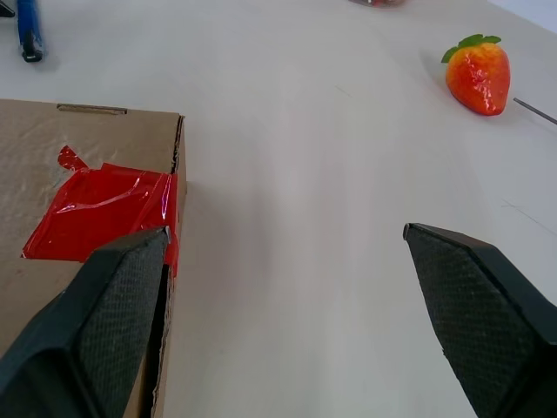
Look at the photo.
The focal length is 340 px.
The spot at 336,394 sits 16.7 cm from the camera.
Seen from the camera, the red tape at 99,213 lies at a depth of 13.5 cm.
The depth offset of the spot at 38,272 relative to the spot at 450,328 is 4.3 cm.
The spot at 150,115 sits 17.5 cm from the camera.
Measured point to point, the spot at 345,361 and the red tape at 99,213 are 13.7 cm apart.
The image puts the spot at 457,345 at a depth of 7.7 cm.
The spot at 345,361 appears at a camera distance of 17.7 cm.
